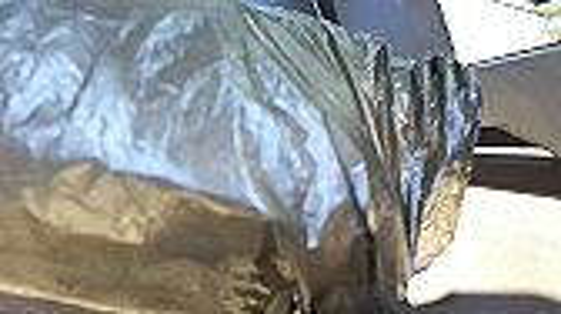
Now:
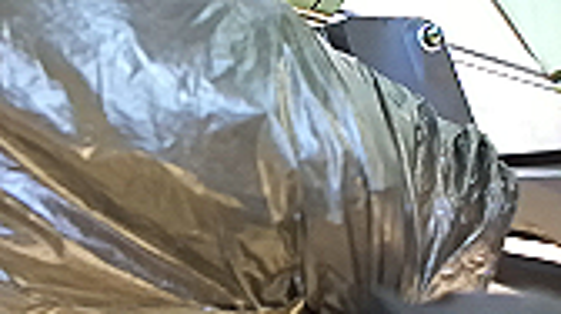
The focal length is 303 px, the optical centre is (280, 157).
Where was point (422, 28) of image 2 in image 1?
out of view
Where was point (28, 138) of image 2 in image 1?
out of view
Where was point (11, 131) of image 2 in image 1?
out of view
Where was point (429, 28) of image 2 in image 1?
out of view
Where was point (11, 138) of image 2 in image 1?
out of view
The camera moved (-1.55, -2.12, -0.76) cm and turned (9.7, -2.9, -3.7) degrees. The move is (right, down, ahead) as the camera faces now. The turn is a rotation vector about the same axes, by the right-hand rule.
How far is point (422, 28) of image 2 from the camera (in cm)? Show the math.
Match in image 1: out of view, so can't triangulate
Estimated depth ≈ 58.7 cm
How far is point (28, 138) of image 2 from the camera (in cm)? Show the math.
Match in image 1: out of view, so can't triangulate
Estimated depth ≈ 10.9 cm
